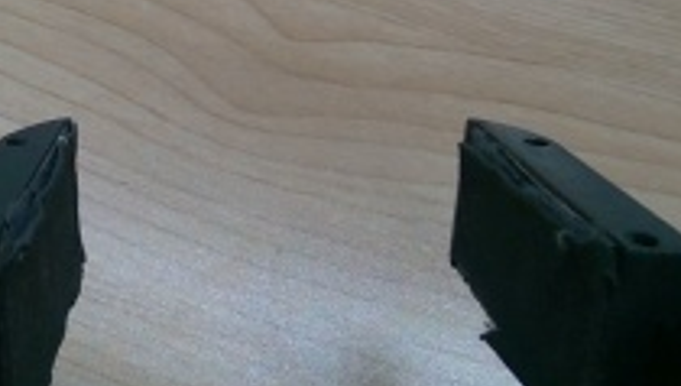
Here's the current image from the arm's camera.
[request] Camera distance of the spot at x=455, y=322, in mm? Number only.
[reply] 145
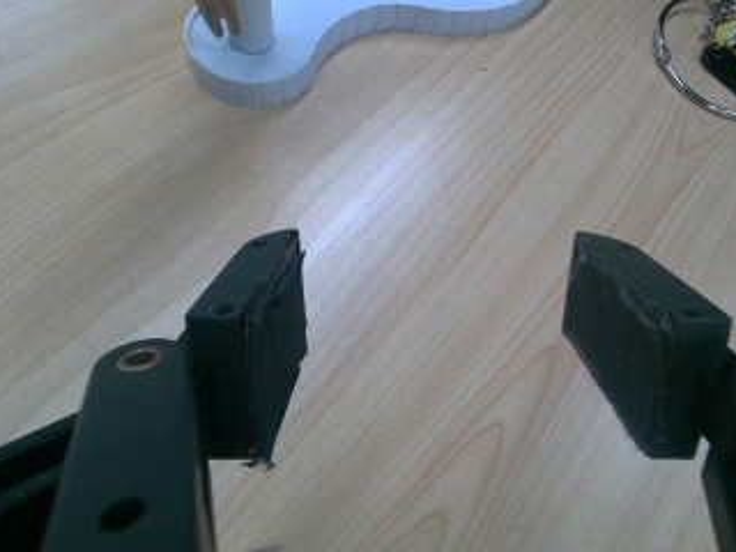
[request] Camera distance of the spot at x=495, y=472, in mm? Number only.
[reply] 182
